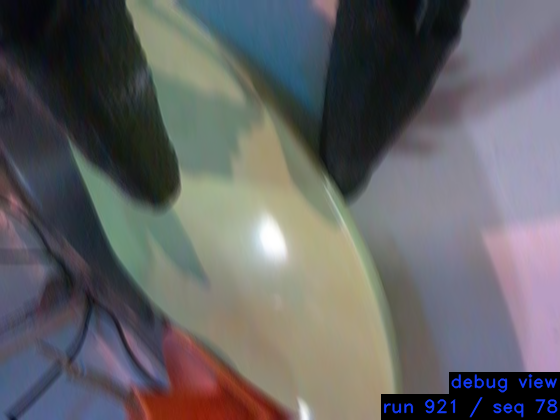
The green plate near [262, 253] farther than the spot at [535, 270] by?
6.6 cm
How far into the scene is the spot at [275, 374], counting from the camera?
18.1 cm
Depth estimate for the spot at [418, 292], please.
11.4 cm
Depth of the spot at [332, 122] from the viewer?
7.7 cm
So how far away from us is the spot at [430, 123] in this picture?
9.0 cm
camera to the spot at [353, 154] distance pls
7.7 cm
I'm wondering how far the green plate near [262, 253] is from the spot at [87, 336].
50.2 cm
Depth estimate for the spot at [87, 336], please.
53.2 cm
